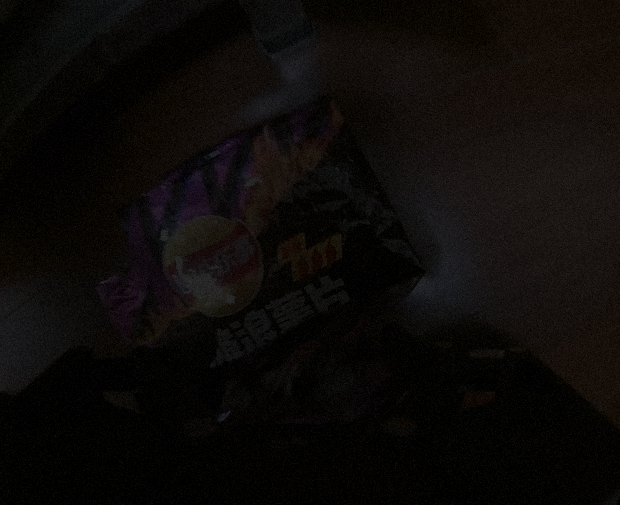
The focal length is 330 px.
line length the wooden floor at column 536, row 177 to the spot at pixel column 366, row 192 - 0.121 m
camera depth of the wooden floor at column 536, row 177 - 0.185 m
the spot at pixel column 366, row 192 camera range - 0.180 m
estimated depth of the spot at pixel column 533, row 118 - 0.179 m
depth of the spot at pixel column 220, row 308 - 0.196 m
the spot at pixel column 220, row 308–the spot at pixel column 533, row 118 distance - 0.238 m
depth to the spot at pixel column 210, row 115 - 0.206 m
